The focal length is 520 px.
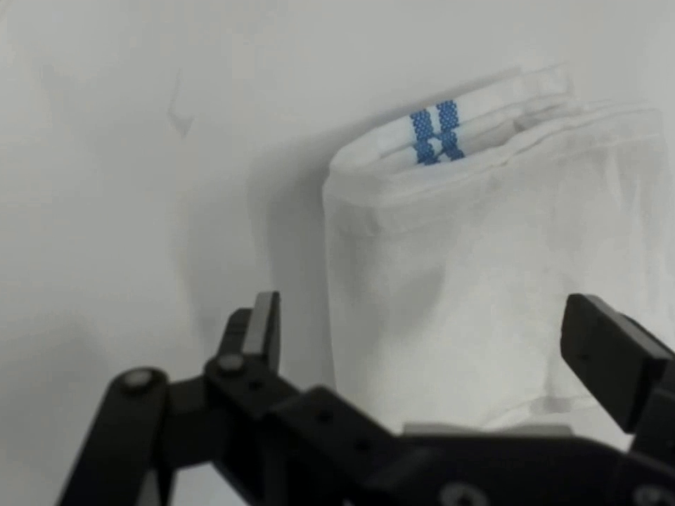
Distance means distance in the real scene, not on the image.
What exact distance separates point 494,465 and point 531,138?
145 millimetres

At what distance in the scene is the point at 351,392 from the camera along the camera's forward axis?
7.88 inches

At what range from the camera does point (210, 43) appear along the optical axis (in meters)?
0.180

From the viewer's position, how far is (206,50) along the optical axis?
18.1 centimetres

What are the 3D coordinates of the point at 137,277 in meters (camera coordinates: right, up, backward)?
(-0.078, -0.010, -0.199)

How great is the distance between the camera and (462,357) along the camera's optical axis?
0.216 meters

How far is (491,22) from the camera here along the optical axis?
235 mm

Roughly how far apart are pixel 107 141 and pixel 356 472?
14.6 cm

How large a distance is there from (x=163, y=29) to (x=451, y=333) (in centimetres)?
15.4

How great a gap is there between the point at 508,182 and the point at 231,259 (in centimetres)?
11.5

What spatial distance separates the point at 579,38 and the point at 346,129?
0.140m

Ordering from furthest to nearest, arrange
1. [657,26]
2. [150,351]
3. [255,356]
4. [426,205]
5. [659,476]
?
[657,26] → [150,351] → [426,205] → [255,356] → [659,476]

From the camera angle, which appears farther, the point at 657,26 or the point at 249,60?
the point at 657,26

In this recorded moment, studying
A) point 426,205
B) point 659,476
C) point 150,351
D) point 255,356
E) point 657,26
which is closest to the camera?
point 659,476

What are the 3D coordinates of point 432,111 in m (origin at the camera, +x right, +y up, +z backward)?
(0.037, 0.055, -0.202)

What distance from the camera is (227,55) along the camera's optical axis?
185 millimetres

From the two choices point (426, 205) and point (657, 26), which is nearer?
point (426, 205)

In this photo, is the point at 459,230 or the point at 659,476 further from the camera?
the point at 459,230

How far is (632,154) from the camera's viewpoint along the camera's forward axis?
225 mm

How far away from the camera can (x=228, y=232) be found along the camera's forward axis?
0.691 feet

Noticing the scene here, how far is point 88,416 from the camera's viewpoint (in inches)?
8.30

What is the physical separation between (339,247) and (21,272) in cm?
11.2

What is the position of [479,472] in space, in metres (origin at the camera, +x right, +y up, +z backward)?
(0.023, -0.035, -0.083)
